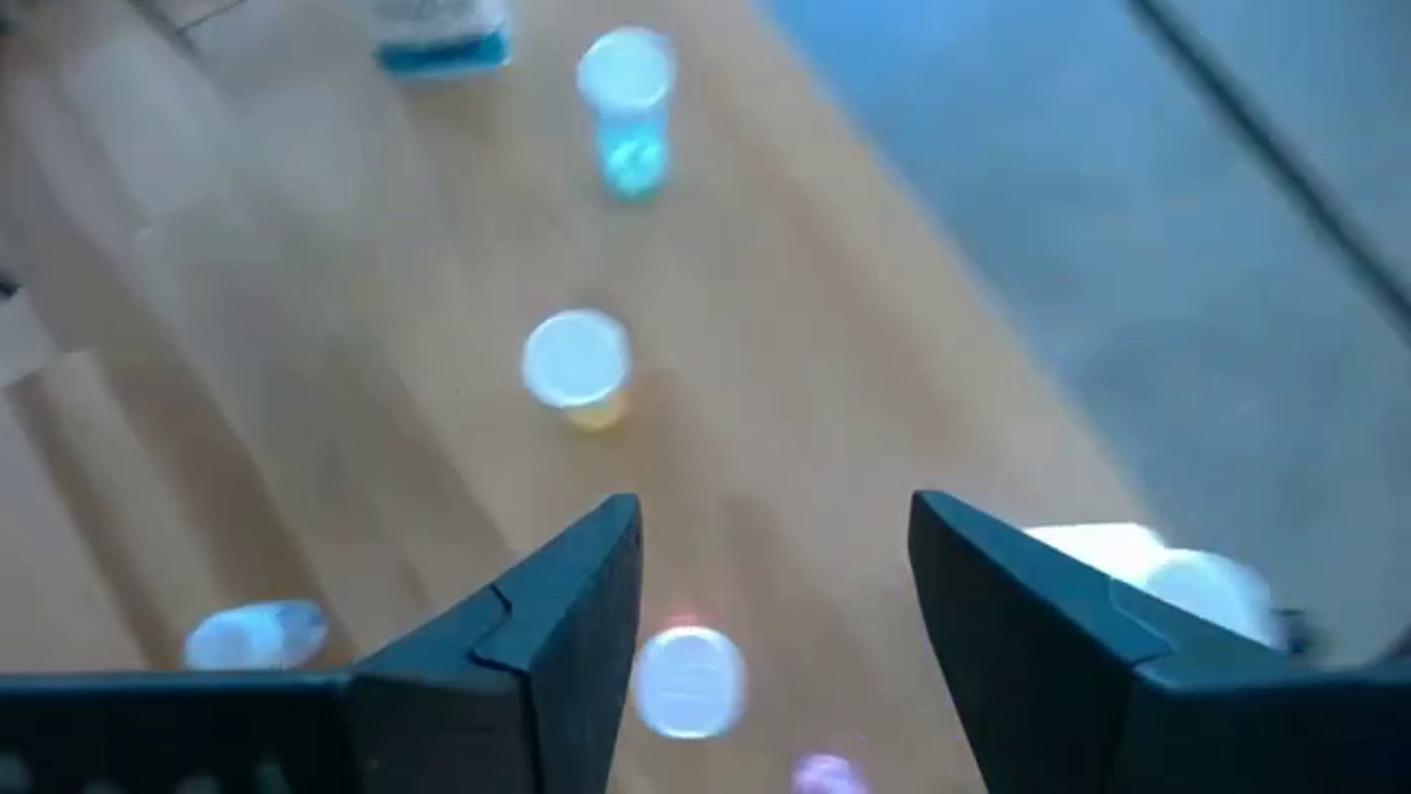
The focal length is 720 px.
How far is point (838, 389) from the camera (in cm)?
26.2
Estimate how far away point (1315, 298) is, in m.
1.42
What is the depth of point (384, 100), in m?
0.27
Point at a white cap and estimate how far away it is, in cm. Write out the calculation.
Location: (576, 367)
Edges: (523, 358), (629, 358)
Apparent span = 629 − 523 = 106 px
Actual span ≈ 2.8 cm
Distance from the camera = focal length × actual span ÷ apparent span = 720 × 2.8 ÷ 106 = 19.0 cm
